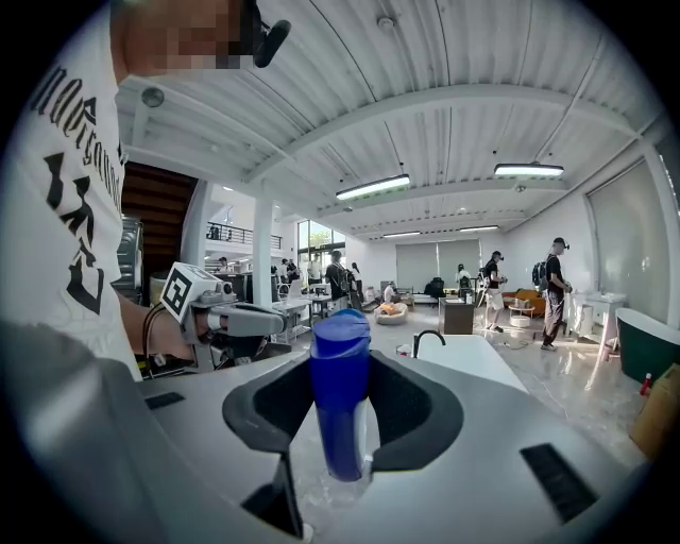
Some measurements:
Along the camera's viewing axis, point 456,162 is 1.87 m out.
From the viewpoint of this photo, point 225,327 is 0.18 m away.
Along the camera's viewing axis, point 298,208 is 3.16 m out.
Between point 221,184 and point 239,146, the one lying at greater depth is point 221,184.
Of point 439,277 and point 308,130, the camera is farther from point 439,277.
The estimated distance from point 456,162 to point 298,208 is 3.00 m.
